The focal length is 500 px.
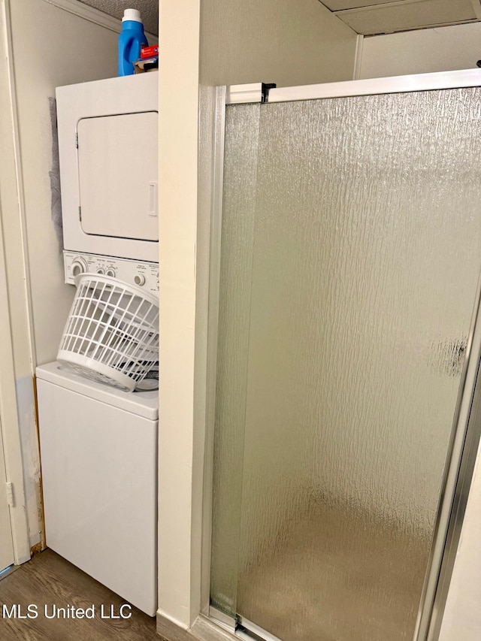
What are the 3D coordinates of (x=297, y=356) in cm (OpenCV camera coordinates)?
(16, 10, 138)

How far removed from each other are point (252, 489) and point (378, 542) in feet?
1.31

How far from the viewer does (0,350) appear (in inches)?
70.6

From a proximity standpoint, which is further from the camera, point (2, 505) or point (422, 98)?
point (2, 505)

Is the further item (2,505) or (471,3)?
(2,505)

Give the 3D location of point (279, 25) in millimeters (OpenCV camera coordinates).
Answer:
(121, -905, 1521)

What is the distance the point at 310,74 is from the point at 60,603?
212 centimetres

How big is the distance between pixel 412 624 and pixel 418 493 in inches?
15.1

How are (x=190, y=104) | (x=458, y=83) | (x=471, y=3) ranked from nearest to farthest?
1. (x=458, y=83)
2. (x=190, y=104)
3. (x=471, y=3)

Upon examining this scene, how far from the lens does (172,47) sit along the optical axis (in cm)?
128

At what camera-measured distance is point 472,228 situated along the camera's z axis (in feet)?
3.50

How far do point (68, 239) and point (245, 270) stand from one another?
32.8 inches

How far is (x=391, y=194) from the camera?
45.5 inches

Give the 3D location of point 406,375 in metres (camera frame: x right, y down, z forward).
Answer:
(0.40, 0.13, 1.21)

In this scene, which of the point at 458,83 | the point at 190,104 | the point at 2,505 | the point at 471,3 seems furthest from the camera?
the point at 2,505

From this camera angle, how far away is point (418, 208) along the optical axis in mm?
1126

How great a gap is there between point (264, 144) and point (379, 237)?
40 cm

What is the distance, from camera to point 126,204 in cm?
168

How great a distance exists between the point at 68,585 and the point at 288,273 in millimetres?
1516

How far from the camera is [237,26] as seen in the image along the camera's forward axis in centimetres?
133

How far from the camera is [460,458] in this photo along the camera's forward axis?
1.16 m

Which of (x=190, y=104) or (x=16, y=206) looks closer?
(x=190, y=104)

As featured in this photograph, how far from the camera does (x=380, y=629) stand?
4.56 feet
